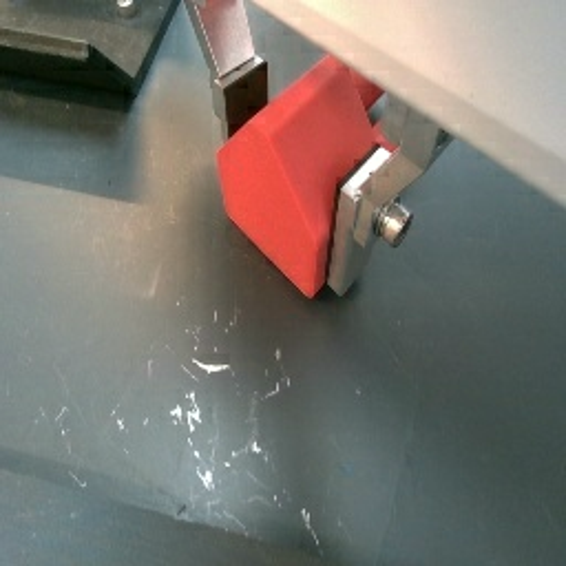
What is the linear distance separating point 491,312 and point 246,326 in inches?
3.98

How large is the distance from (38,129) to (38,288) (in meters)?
0.076

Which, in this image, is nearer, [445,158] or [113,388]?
[113,388]

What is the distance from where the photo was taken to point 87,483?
11.4 centimetres

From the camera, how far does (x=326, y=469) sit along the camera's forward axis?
4.59 inches

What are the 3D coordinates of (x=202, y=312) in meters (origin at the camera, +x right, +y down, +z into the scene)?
(-0.030, 0.009, 0.139)

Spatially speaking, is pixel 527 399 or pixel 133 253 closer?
pixel 527 399

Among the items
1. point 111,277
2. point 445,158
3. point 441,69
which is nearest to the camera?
point 441,69

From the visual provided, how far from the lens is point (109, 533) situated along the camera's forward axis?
9.4cm

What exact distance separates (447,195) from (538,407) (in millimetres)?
78

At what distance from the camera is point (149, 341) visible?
0.133m

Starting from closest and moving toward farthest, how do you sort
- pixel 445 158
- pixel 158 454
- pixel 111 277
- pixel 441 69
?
pixel 441 69 → pixel 158 454 → pixel 111 277 → pixel 445 158

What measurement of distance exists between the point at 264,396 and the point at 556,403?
0.356 ft

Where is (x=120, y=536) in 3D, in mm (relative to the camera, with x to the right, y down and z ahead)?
(-43, 52, 94)

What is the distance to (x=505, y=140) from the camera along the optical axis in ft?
0.205

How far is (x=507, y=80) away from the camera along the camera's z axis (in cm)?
6.0

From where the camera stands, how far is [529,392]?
0.422 ft

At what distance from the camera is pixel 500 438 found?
12.2 cm

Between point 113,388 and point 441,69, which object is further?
point 113,388

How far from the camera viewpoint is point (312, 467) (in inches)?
4.60

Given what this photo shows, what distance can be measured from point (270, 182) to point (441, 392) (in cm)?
8.5

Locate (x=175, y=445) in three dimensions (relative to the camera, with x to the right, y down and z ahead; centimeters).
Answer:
(-3.5, 4.2, 11.9)

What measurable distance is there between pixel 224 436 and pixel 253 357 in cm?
2.4
